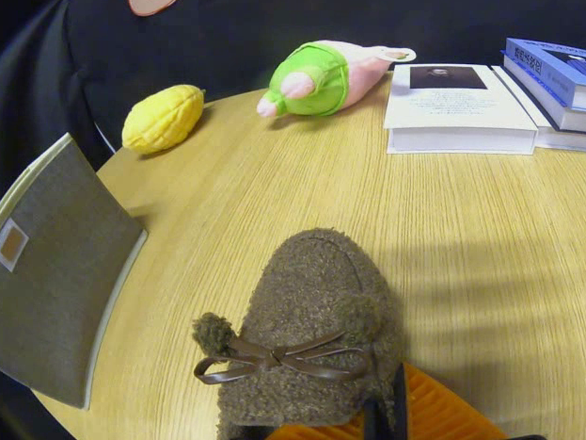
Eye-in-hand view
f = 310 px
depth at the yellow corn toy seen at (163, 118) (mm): 512
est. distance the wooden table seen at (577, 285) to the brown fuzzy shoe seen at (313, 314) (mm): 197
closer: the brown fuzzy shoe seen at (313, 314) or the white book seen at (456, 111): brown fuzzy shoe
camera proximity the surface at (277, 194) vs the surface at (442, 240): surface at (442, 240)
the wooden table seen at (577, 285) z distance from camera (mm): 150
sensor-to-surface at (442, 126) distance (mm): 276
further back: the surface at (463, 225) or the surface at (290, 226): surface at (290, 226)
